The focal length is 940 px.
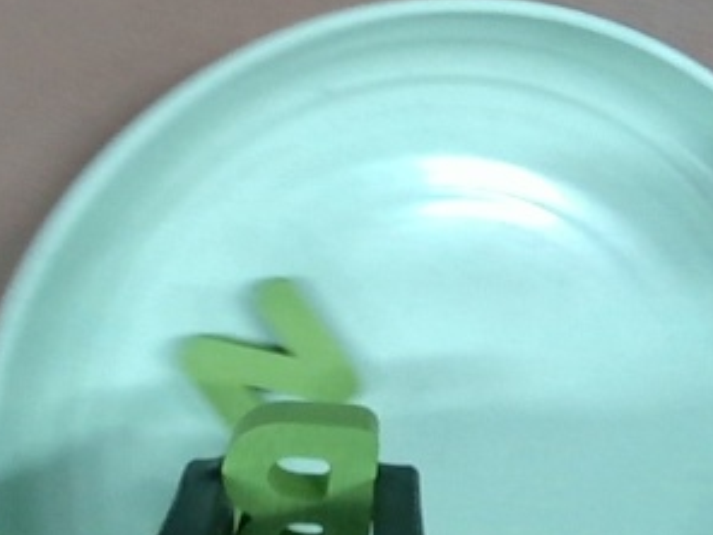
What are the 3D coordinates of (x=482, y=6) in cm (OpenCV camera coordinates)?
(2.5, -5.2, 18.3)

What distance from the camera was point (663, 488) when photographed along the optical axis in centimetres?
22.3

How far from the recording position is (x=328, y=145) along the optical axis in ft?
0.648

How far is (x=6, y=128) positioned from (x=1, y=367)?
0.177 ft

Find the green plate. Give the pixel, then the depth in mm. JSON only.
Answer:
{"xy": [617, 331], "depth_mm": 217}

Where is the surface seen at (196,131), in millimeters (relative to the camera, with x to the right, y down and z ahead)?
(-31, -27, 180)

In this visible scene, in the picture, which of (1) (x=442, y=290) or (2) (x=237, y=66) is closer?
(2) (x=237, y=66)

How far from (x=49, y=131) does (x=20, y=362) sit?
51mm

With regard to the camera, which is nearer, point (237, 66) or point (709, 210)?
point (237, 66)

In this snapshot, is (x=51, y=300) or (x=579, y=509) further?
(x=579, y=509)

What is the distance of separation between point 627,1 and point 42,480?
16.6cm

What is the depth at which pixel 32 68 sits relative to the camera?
0.647 ft

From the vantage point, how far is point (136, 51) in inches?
7.87

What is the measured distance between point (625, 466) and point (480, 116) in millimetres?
89

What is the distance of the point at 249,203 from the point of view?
0.646 feet

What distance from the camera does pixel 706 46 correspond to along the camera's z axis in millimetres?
219

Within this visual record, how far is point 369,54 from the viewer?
18.6 centimetres

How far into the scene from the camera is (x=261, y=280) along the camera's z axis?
0.202m
